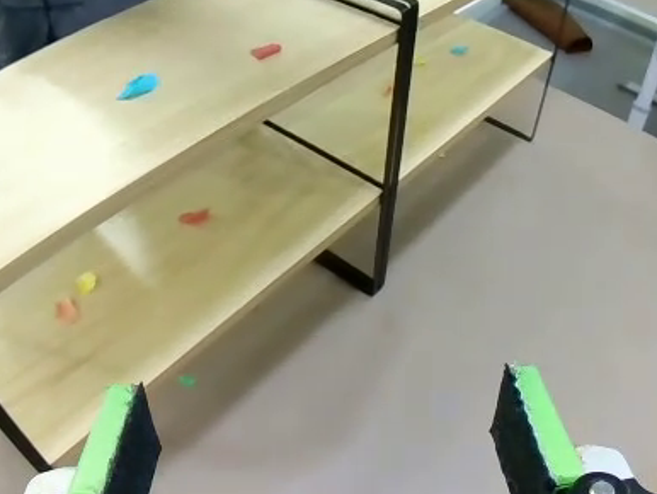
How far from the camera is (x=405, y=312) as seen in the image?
707 millimetres

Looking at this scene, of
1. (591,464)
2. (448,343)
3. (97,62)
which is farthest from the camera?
(448,343)

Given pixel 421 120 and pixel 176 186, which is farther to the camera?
pixel 421 120

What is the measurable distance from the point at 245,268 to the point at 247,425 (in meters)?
0.176

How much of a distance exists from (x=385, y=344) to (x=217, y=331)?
0.799 feet

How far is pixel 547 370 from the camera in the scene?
0.654 metres

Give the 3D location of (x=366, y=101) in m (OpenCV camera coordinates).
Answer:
(0.045, -0.172, 0.717)

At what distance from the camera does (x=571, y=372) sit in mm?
652

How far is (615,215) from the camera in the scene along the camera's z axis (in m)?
0.830

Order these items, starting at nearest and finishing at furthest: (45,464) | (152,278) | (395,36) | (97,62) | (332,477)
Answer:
(45,464) → (97,62) → (395,36) → (152,278) → (332,477)

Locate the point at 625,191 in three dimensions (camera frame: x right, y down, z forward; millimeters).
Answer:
(453, -83, 868)

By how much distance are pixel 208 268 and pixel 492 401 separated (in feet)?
1.078

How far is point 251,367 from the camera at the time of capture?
65.1cm

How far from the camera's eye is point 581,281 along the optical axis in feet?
2.440

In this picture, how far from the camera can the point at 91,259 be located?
1.749 ft

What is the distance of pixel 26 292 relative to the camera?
503 mm

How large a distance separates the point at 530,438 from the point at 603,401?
592 millimetres

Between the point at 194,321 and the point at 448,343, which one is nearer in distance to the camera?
the point at 194,321

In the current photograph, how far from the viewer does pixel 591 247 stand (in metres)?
0.786

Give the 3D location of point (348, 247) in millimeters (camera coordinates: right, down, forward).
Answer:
(25, 1, 775)

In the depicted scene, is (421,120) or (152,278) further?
(421,120)

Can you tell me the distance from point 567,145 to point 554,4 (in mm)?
2413

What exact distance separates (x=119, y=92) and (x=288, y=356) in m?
0.359
